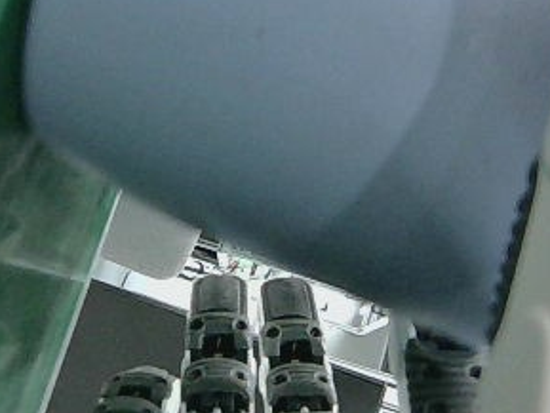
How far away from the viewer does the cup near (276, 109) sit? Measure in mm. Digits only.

138

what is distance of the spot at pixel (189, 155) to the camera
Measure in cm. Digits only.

14.6

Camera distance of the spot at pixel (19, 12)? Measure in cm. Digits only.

13.4

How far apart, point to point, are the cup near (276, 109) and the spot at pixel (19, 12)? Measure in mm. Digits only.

42

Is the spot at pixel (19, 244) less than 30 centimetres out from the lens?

yes

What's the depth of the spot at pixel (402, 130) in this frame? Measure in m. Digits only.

0.135

